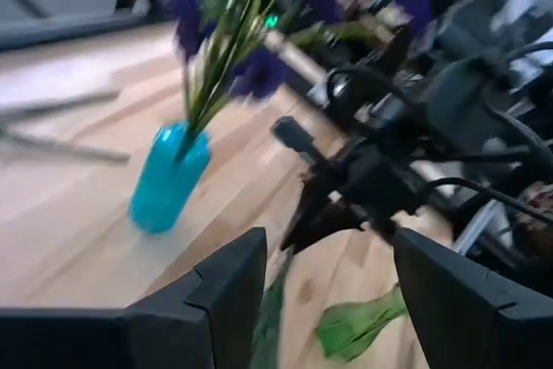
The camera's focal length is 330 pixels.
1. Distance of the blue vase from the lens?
31.1 cm
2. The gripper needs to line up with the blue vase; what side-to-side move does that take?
13.8 cm to the left
